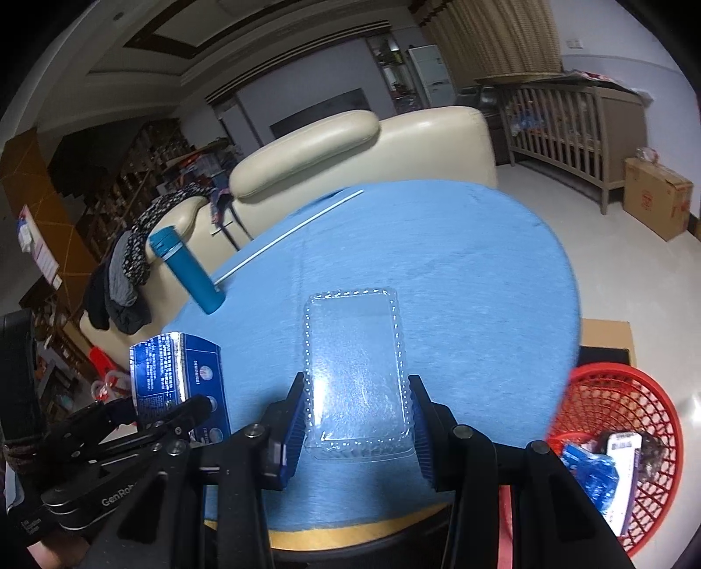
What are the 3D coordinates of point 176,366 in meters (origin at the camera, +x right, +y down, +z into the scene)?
(-0.144, 0.047, 0.180)

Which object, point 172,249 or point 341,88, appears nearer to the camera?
point 172,249

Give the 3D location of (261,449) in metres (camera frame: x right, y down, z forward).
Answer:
(-0.029, 0.043, 0.071)

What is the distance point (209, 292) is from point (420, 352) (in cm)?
47.7

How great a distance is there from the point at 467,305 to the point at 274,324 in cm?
28.8

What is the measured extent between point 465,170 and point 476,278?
62.2 cm

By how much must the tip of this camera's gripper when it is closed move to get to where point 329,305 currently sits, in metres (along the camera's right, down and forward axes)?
(-0.015, -0.038, 0.021)

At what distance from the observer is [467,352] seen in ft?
0.83

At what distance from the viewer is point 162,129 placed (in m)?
2.80

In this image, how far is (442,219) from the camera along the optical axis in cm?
46.3

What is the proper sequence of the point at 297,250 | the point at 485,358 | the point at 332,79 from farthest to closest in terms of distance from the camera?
the point at 332,79 → the point at 297,250 → the point at 485,358

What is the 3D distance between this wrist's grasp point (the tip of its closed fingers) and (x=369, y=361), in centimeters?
1.2

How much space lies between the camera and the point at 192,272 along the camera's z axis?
49.7 centimetres

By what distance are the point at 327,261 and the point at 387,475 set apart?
1.281 feet

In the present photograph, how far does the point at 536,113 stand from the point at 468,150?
1.51 metres

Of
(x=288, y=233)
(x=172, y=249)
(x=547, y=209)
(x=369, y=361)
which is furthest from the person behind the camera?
(x=547, y=209)

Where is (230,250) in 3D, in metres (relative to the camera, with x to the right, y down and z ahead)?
(-0.460, -0.215, 0.905)

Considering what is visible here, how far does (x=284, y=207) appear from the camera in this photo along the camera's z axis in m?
0.83

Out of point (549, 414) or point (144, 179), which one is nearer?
point (549, 414)

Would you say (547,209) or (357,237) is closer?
(357,237)

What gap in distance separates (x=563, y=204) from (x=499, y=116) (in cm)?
119.8

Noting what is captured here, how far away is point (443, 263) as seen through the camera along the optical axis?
1.204 feet

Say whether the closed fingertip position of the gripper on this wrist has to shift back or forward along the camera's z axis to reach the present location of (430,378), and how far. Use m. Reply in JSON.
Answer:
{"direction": "forward", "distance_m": 0.119}

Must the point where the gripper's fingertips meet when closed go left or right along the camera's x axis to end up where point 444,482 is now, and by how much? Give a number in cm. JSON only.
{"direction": "right", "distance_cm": 2.5}

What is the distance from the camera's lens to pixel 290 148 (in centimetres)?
69.0

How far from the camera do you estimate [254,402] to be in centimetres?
30.9

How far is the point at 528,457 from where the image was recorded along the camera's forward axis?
0.06 metres
